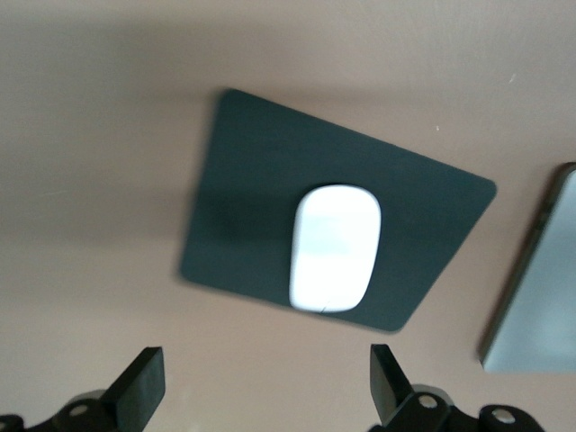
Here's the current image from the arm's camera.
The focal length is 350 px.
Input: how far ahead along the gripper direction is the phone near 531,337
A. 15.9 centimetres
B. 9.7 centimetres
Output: A
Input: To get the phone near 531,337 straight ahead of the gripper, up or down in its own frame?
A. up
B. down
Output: B
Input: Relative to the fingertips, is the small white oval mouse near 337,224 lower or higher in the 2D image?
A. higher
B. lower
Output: A
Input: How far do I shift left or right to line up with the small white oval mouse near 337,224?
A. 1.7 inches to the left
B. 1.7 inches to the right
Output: B
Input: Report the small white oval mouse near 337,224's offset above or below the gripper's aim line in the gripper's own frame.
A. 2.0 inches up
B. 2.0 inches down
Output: A
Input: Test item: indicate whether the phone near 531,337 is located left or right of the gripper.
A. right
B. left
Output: A
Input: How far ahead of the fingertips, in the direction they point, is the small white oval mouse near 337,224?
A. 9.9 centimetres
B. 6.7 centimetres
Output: A
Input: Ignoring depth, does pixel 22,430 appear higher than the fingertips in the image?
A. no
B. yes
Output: A
